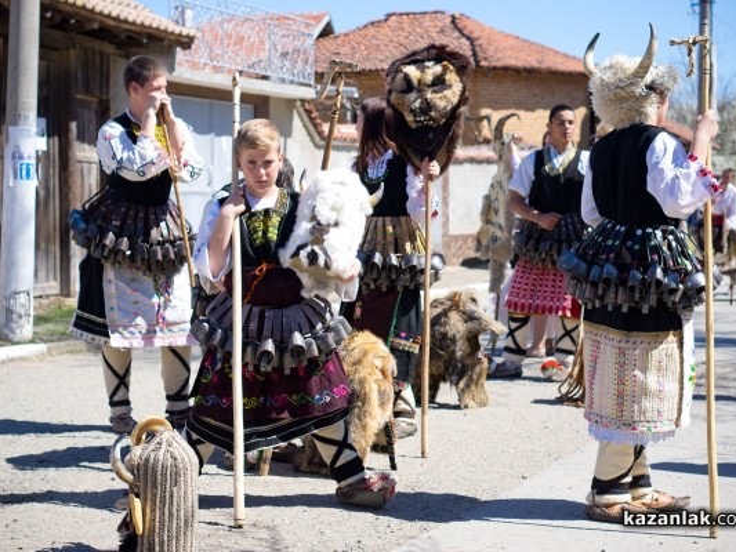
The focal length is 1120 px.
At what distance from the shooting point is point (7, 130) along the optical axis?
34.9 ft

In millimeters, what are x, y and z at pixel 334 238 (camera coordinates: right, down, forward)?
(-147, -168, 4953)

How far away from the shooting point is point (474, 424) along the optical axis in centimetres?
751

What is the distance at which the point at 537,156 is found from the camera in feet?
28.9

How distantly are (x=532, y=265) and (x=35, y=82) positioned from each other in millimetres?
5119

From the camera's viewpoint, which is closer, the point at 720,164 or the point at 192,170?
the point at 192,170

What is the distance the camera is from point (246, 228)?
509cm

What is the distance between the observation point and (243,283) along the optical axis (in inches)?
202

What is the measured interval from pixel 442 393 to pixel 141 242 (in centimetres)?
323

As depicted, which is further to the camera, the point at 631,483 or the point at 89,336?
the point at 89,336

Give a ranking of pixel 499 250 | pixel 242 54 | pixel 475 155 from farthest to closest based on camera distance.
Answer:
pixel 475 155 > pixel 242 54 > pixel 499 250

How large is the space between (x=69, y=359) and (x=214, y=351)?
5.56 m

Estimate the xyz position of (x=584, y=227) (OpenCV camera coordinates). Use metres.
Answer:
(1.67, -0.38, 8.65)

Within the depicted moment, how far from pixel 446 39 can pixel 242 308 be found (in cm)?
2964

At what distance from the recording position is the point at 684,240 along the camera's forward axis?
16.9 ft

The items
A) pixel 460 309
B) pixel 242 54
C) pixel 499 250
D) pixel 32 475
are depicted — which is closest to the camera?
pixel 32 475

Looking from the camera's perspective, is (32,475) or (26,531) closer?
(26,531)

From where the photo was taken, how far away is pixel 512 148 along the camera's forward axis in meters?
11.8

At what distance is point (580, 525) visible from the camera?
16.8 feet

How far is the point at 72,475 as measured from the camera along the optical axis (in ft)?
19.5

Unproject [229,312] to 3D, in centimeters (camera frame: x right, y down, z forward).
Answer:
(-62, 16, 504)

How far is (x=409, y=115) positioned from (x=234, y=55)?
44.7ft

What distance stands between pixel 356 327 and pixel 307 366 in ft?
5.71
